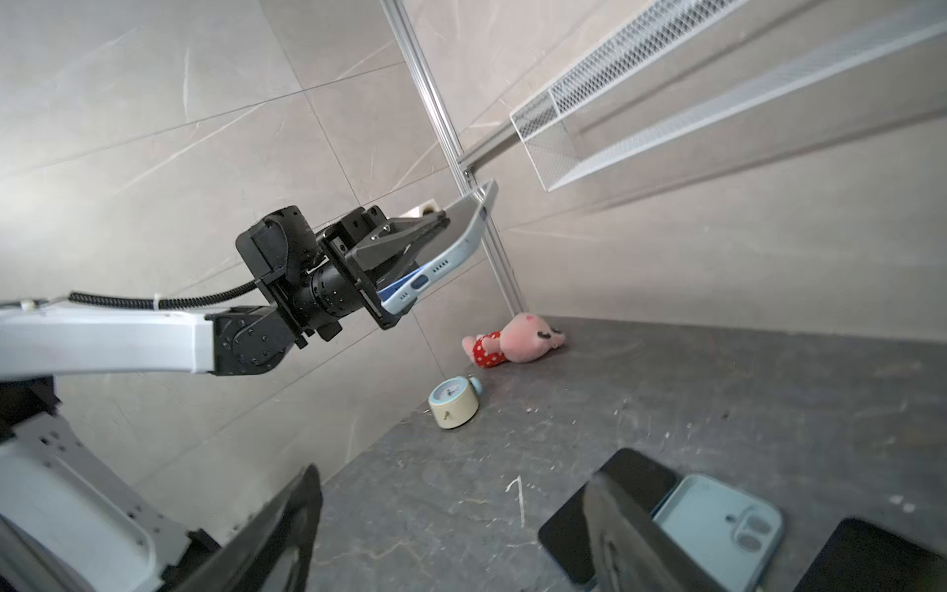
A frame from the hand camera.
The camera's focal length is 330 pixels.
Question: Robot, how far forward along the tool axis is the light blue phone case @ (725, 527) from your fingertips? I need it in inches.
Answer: 4.3

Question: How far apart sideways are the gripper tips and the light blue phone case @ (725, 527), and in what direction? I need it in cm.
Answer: right by 24.0

